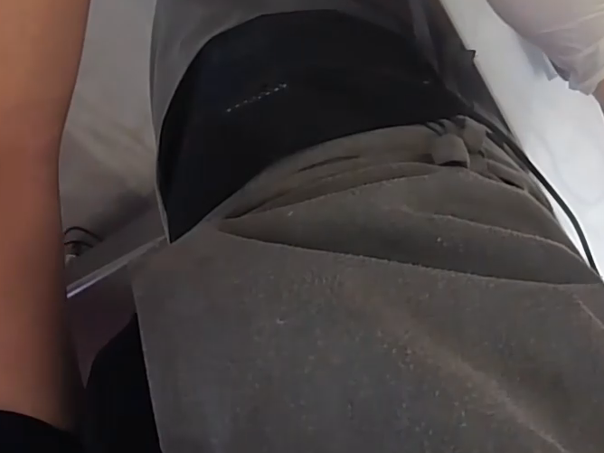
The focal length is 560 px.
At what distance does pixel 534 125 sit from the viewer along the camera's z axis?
47.8cm

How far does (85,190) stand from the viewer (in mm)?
1529

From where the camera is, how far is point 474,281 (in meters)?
0.241

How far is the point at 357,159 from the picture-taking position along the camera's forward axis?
32.4 cm

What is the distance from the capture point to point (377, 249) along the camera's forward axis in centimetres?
27.1

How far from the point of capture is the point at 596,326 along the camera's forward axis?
22.4 cm
